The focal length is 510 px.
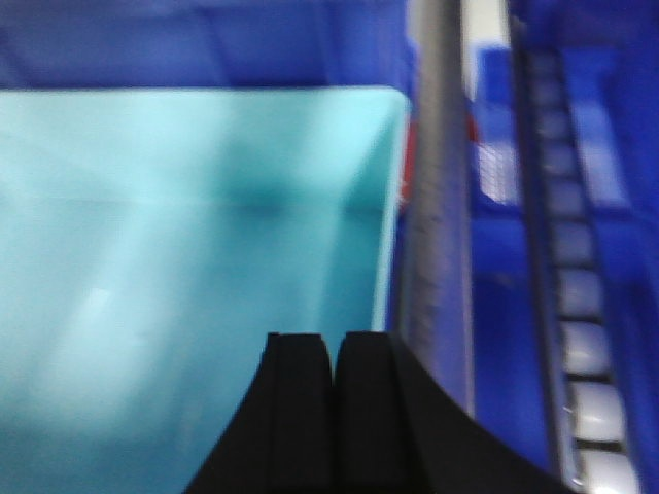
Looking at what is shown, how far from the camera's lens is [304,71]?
0.278 metres

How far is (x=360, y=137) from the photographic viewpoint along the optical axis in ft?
0.982

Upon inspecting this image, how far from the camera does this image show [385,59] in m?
0.309

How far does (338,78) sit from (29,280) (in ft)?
0.859

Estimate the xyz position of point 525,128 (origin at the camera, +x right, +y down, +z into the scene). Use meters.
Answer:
(0.160, -0.085, 0.424)

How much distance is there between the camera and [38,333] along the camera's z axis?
0.343 meters

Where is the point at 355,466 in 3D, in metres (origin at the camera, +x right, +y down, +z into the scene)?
(0.004, 0.036, 0.078)

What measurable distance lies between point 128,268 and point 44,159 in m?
0.096

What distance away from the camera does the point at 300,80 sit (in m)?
0.282

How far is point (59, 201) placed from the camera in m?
0.380

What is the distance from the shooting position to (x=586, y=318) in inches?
12.01

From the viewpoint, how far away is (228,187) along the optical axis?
350 mm

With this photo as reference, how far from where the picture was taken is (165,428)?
0.956ft

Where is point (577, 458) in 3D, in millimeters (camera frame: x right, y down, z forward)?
(130, 120, 274)

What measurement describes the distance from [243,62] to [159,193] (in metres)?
0.129

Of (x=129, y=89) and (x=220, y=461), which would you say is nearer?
(x=220, y=461)

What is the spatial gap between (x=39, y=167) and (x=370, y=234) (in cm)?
23.4

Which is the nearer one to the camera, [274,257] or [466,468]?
[466,468]

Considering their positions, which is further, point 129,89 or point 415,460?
point 129,89

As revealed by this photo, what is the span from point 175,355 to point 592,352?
0.802ft

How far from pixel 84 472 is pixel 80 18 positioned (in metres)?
0.252
